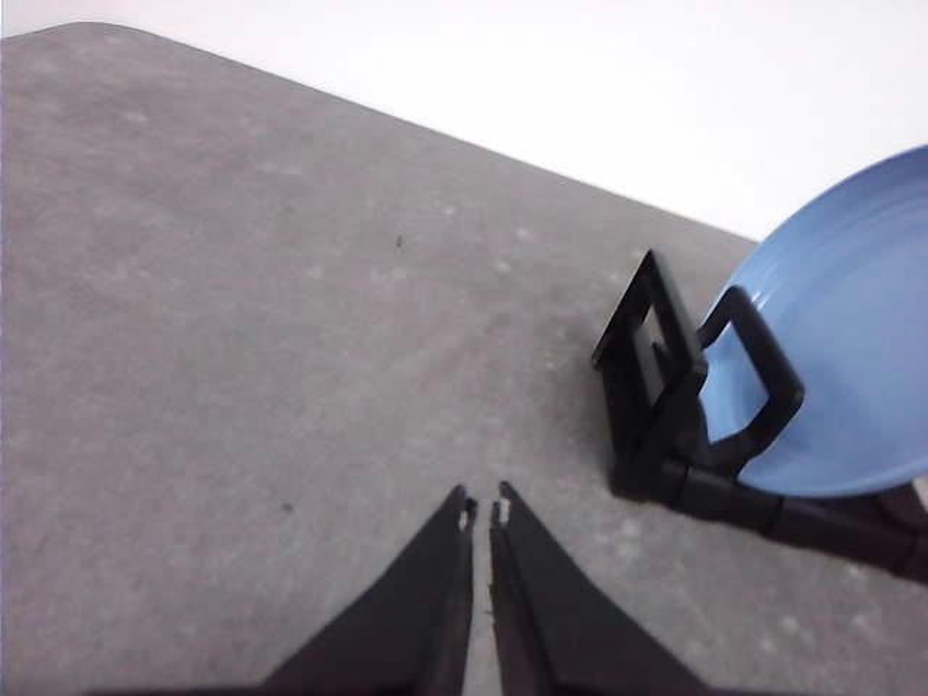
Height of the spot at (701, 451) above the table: 1.0 inches
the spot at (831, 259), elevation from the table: 4.1 inches
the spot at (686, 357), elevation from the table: 3.0 inches
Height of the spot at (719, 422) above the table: 1.1 inches
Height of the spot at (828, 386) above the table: 2.5 inches
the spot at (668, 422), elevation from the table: 1.9 inches
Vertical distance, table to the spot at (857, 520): 0.8 inches
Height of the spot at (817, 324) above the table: 3.0 inches
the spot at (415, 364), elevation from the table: 0.0 inches
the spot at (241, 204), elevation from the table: 0.0 inches
